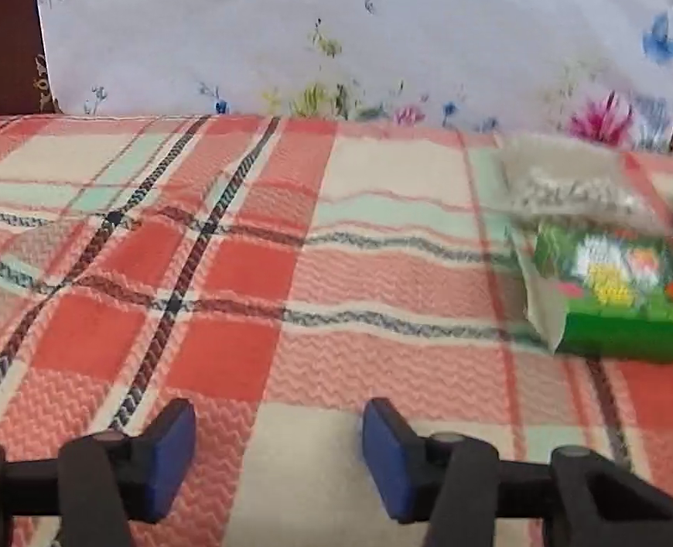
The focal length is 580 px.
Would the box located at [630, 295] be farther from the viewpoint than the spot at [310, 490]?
Yes

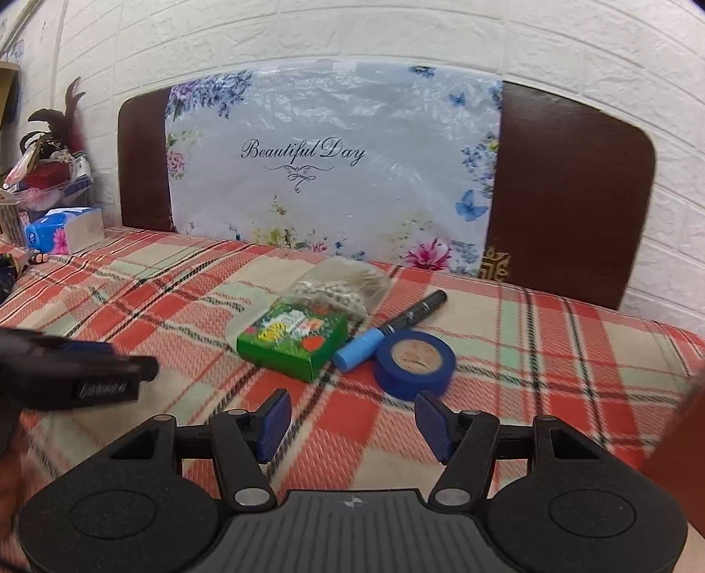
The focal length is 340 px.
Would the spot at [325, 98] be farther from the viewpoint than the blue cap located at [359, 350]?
Yes

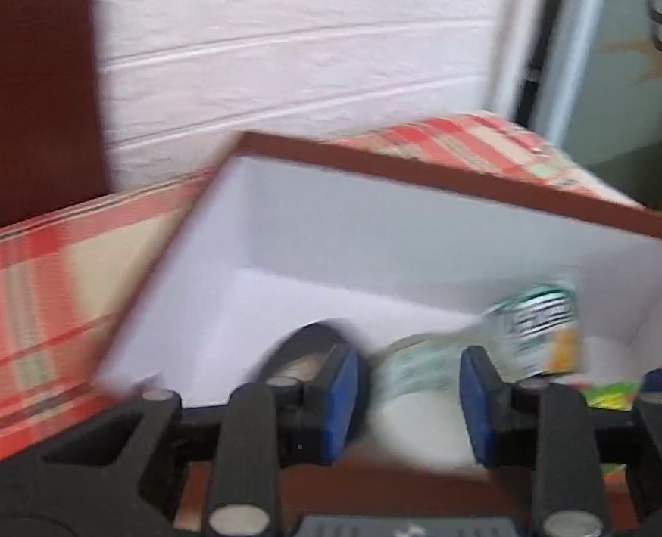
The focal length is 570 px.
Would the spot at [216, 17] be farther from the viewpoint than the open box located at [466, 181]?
Yes

